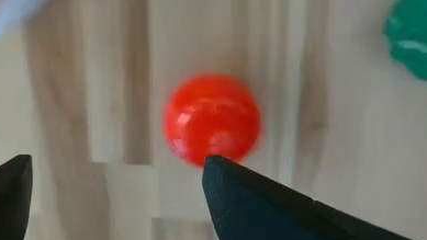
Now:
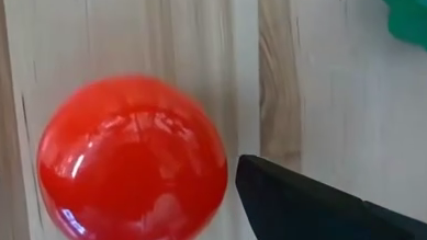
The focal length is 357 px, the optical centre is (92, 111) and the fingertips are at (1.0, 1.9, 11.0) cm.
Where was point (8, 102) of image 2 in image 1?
[147, 80]
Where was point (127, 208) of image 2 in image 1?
[209, 140]
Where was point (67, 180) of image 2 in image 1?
[176, 126]
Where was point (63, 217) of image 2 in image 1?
[172, 144]
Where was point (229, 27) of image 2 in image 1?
[283, 48]
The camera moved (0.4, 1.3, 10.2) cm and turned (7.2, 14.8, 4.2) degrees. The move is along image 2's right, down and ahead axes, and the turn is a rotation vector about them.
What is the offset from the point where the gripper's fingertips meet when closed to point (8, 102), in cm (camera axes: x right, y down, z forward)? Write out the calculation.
Match in image 1: (147, 80)
Lens distortion: small
Without the rotation = (147, 80) rotated by (-7.2, -14.8, -4.2) degrees = (53, 125)
Parallax in x = 53 - 8 = 45 px
Pixels from centre = 53 - 92 = -39 px
Depth = (focal length × move right - pixels from centre × move ahead) / parallax = (357 × 0.4 - (-39) × 10.2) / 45 = (142.8 - (-397.8)) / 45 = 540.6 / 45 = 12.0 cm
Right of the camera = (x - centre x) × depth / focal length = (8 - 92) × 12.0 / 357 = -2.8 cm
Down from the camera = (y - centre y) × depth / focal length = (102 - 111) × 12.0 / 357 = -0.3 cm
Offset = (right, down, depth) - fingertips = (-2.8, -0.3, 12.0) - (1.0, 1.9, 11.0) = (-3.8, -2.2, 1.0) cm
Between the fingers? no
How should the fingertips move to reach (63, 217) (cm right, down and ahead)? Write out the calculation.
Match in image 1: (172, 144)
Lens distortion: small
Without the rotation = (172, 144) rotated by (-7.2, -14.8, -4.2) degrees = (83, 186)
Parallax in y = 186 - 217 = -31 px
Pixels from centre = 186 - 111 = 75 px
Depth = (focal length × move down - pixels from centre × move ahead) / parallax = (357 × 1.3 - 75 × 10.2) / (-31) = (464.1 - 765) / (-31) = -300.9 / (-31) = 9.7 cm
Right of the camera = (x - centre x) × depth / focal length = (63 - 92) × 9.7 / 357 = -0.8 cm
Down from the camera = (y - centre y) × depth / focal length = (217 - 111) × 9.7 / 357 = 2.9 cm
Offset = (right, down, depth) - fingertips = (-0.8, 2.9, 9.7) - (1.0, 1.9, 11.0) = (-1.8, 1.0, -1.3) cm
Between the fingers? yes
